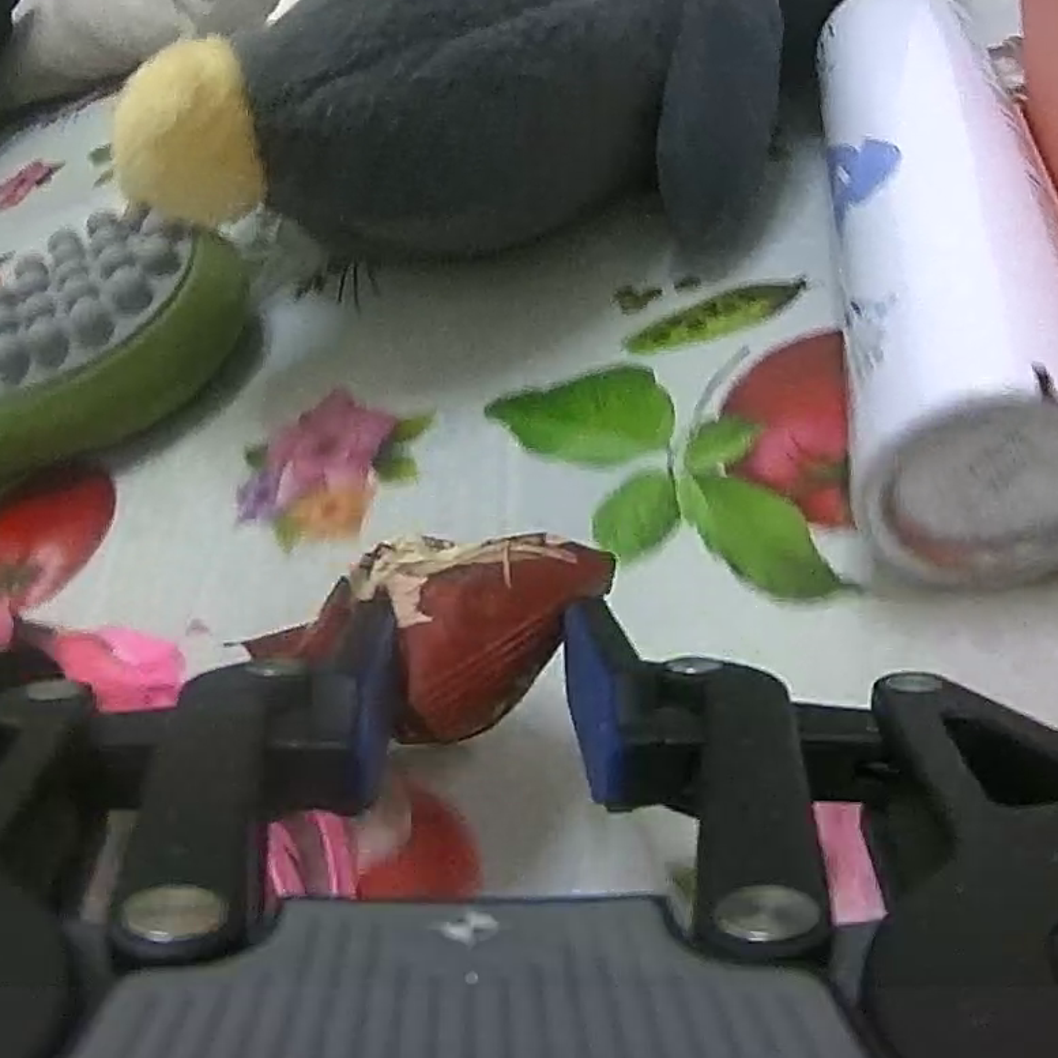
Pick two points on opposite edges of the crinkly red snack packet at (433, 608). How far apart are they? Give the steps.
Real size ≈ 3.1 cm
Endpoints: (384, 544), (511, 711)
Size in the image = √((511 - 384)² + (711 - 544)²) = 210 px
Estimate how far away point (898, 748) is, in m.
0.079
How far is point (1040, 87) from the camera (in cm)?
23.8
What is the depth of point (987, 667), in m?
0.181
